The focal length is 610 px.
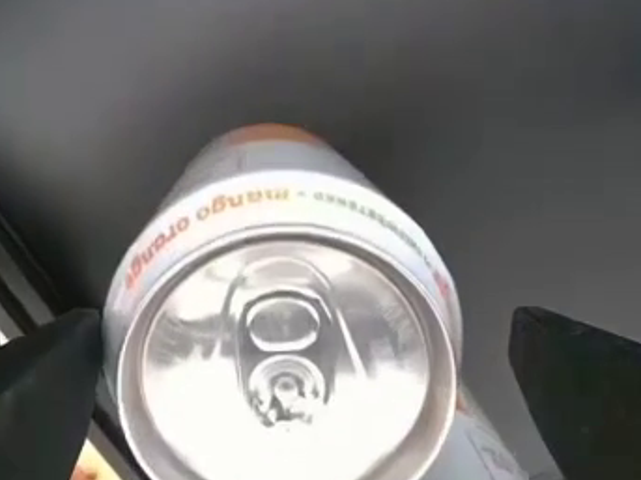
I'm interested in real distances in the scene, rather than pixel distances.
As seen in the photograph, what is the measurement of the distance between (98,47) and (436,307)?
0.15 metres

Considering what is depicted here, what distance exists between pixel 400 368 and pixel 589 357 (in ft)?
0.09

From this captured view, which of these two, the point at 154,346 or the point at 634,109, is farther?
the point at 634,109

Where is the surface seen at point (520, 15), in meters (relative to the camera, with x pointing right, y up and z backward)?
(0.064, 0.072, -0.202)

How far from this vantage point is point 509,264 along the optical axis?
226 millimetres

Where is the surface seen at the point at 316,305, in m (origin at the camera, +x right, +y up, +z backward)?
(-0.001, -0.010, -0.097)

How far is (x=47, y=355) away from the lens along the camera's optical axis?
0.08 metres

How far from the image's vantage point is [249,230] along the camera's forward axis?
0.300 feet

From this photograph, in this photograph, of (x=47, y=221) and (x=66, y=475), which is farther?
(x=47, y=221)

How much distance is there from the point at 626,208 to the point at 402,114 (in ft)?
0.28

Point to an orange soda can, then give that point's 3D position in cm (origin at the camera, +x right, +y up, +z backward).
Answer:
(283, 378), at (-0.6, -2.2, -9.8)

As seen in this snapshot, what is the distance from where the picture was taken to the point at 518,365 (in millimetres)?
109

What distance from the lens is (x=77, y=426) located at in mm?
97

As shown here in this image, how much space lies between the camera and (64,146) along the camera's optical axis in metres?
0.20

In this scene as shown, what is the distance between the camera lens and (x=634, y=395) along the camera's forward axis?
0.269 feet

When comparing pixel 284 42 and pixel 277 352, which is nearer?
pixel 277 352

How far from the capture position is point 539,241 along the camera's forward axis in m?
0.23

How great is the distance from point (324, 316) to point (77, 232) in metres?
0.14
